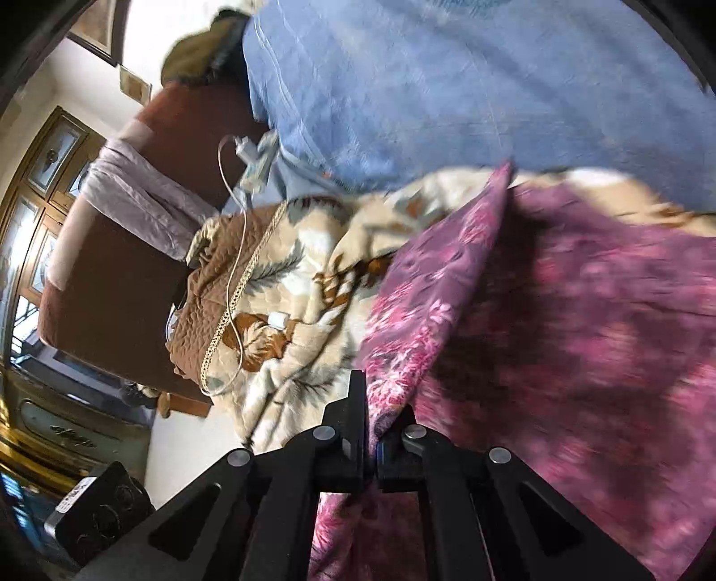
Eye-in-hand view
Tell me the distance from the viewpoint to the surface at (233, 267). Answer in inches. 17.0
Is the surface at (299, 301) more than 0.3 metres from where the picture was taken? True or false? True.
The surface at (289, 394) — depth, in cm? 36.5
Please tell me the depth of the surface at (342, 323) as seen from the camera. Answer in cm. 36.6
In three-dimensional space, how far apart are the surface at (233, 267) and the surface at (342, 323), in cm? 22.2
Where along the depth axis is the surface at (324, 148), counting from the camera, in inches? 16.3
